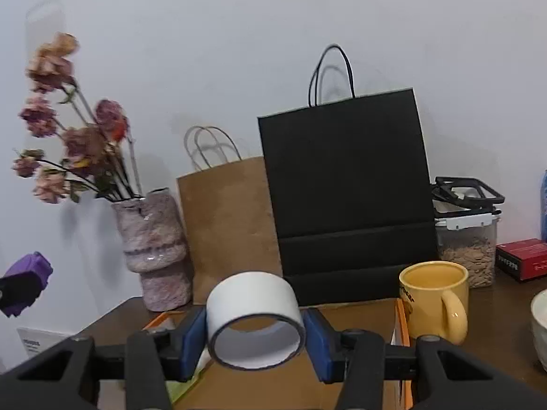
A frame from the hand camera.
**Question:** Reading the photo left to right like a line of English text, do you come to the yellow ceramic mug after or before the photo's centre?
**Answer:** after

**Question:** With +z pointing forward from the camera, does the yellow ceramic mug have the greater z coordinate compared with the tape roll?
**Answer:** yes

**Question:** If the wrist rolled 180 degrees so the camera is upside down, would the yellow ceramic mug show up to the right or left of the tape roll?
**Answer:** left

**Question:** If the camera's far clipping plane were pulled steadily inward, which of the tape roll or the yellow ceramic mug would get clipped first?
**Answer:** the yellow ceramic mug

